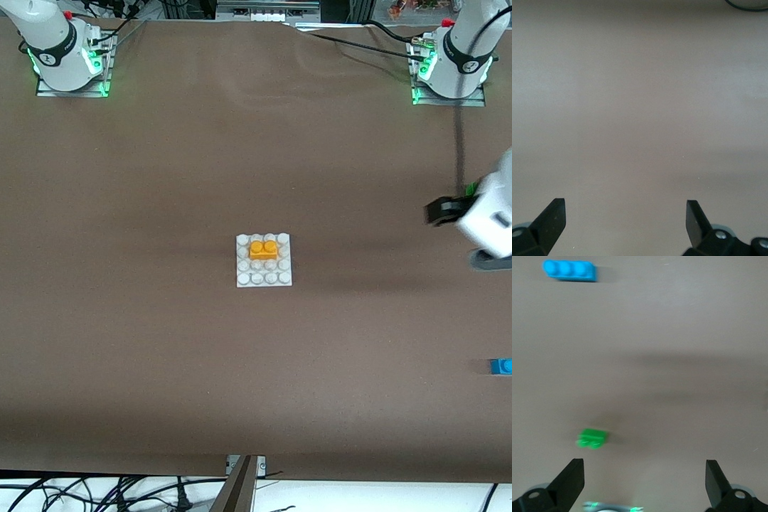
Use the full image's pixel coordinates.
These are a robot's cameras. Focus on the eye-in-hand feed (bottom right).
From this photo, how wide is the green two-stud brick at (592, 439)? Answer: roughly 7.6 cm
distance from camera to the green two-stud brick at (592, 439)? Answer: 56.8 cm.
